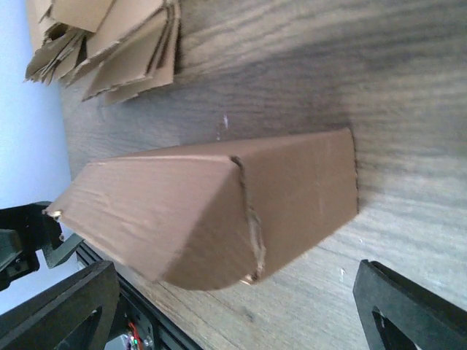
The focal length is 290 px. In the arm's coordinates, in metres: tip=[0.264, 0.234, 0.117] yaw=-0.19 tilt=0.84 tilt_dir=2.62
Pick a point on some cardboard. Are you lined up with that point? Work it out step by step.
Cardboard: pixel (213, 215)
Spot straight below the gripper: (270, 260)
Offset right in the picture ≈ -0.008 m
Offset up in the picture ≈ 0.021 m
Picture right, in the arm's axes = (cos(yaw), sin(yaw)) = (cos(-0.19), sin(-0.19)) = (0.982, -0.189)
Picture up, in the arm's axes = (-sin(yaw), cos(yaw)) = (0.189, 0.982)
Move = offset right * picture right + offset up * picture up = -0.008 * (0.982, -0.189) + 0.021 * (0.189, 0.982) = (-0.004, 0.022) m
Target = tip + move = (0.264, 0.234) + (-0.004, 0.022) = (0.260, 0.256) m
Distance to move = sqrt((-0.004)^2 + 0.022^2) = 0.022 m
Lined up (within 0.02 m)? 0.022 >= 0.02, so no
